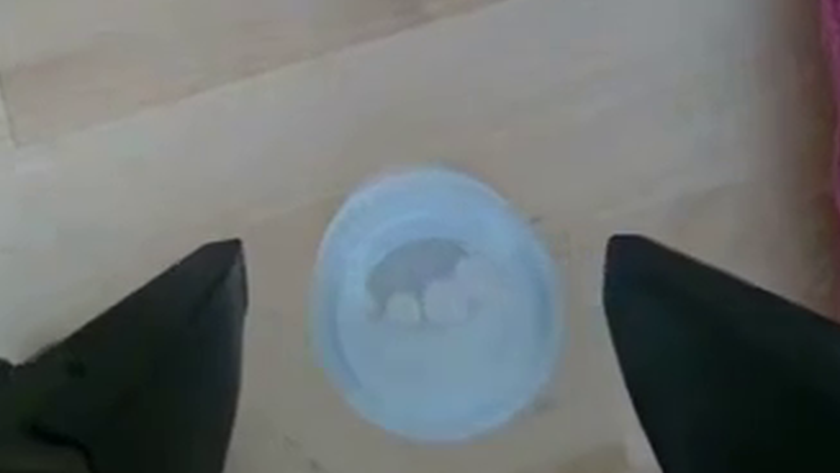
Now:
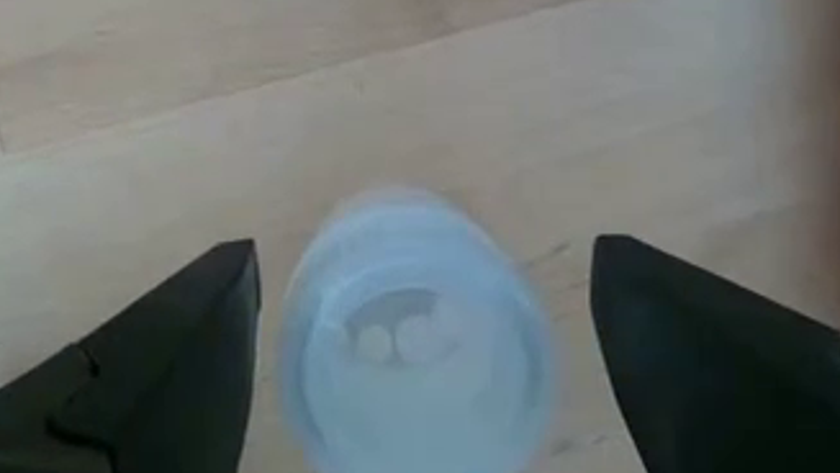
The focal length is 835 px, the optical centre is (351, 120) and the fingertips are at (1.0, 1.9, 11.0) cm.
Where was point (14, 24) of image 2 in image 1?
[24, 30]
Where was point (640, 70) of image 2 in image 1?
[608, 50]
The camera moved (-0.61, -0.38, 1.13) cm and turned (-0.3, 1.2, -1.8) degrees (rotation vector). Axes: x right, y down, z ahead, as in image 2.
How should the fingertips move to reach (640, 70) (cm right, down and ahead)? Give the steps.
In image 1: (608, 50)
Lens distortion: small
Corrected for the turn = (608, 50) rotated by (0.3, -1.2, 1.8) degrees = (591, 54)
Shift in x = 591 - 640 = -49 px
Pixels from centre = 591 - 351 = 240 px
Depth = (focal length * move right - pixels from centre * move ahead) / shift = (835 * (-0.61) - 240 * 1.13) / (-49) = (-509.35 - 271.2) / (-49) = -780.55 / (-49) = 15.9 cm
Right of the camera = (x - centre x) * depth / focal length = (640 - 351) * 15.9 / 835 = 5.5 cm
Down from the camera = (y - centre y) * depth / focal length = (70 - 120) * 15.9 / 835 = -1.0 cm
From the fingertips = (right, down, depth) - fingertips = (5.5, -1.0, 15.9) - (1.0, 1.9, 11.0) = (4.5, -2.9, 4.9) cm
Would the fingertips close on that exact spot? no
